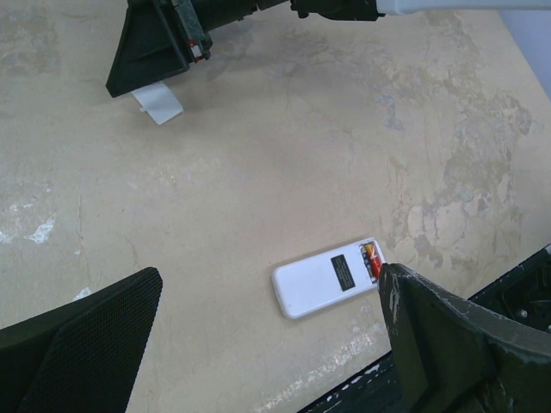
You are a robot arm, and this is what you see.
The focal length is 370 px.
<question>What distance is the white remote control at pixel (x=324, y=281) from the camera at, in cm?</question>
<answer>Around 38.1 centimetres</answer>
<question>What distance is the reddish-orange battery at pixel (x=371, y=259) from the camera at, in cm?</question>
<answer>Around 41.0 centimetres</answer>
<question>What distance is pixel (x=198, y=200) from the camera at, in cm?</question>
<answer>Around 38.6 centimetres</answer>
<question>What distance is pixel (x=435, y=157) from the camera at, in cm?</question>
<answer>Around 50.2 centimetres</answer>
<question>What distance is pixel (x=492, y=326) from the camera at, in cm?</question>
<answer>Around 8.1 centimetres</answer>
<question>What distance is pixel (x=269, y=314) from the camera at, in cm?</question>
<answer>Around 37.2 centimetres</answer>
